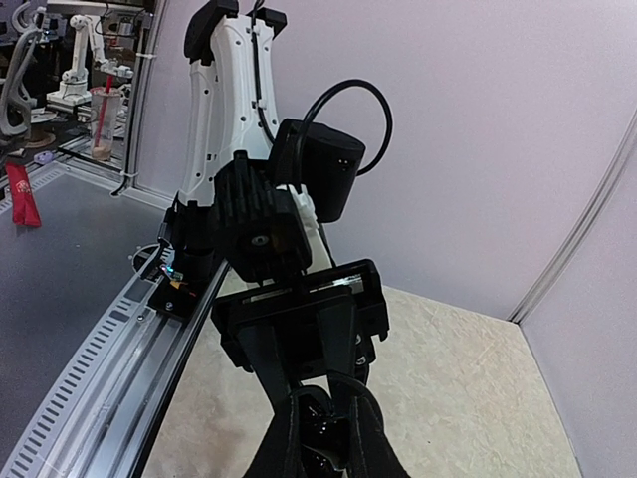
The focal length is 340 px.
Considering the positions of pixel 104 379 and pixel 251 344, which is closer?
pixel 251 344

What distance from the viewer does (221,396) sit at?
0.38m

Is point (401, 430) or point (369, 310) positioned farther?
point (401, 430)

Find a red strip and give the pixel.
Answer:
[22, 197]

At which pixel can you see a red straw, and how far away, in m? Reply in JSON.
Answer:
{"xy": [107, 84], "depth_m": 0.648}

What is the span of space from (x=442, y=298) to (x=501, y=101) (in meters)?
0.48

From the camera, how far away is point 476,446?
0.42 meters

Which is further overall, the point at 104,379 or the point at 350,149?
the point at 104,379

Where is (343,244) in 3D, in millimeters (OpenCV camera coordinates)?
(52, 14, 738)

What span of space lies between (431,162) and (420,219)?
0.12m

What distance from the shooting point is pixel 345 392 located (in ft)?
0.45

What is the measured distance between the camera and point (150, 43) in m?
0.52

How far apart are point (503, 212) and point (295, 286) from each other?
2.094ft

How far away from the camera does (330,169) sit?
0.739 ft

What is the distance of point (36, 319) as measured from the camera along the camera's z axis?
0.34 meters

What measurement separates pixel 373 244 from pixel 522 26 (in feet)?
1.81

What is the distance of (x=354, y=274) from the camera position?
0.19 m

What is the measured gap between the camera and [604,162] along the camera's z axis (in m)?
0.58

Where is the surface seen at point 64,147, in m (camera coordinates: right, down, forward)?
(-0.695, -0.244, 0.720)
